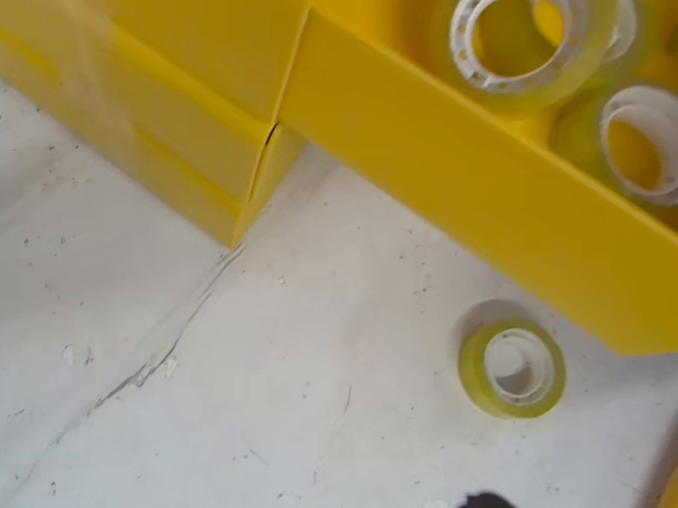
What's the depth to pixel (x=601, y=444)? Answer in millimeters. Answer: Close to 362 mm.
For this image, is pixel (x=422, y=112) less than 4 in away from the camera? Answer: No
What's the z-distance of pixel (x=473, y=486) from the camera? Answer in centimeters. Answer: Pixel (x=473, y=486) sits about 34.0 cm away.
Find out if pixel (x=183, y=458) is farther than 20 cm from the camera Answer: Yes
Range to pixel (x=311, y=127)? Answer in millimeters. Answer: It's about 187 mm away.
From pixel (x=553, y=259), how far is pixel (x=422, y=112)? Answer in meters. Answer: Somewhere around 0.055 m.
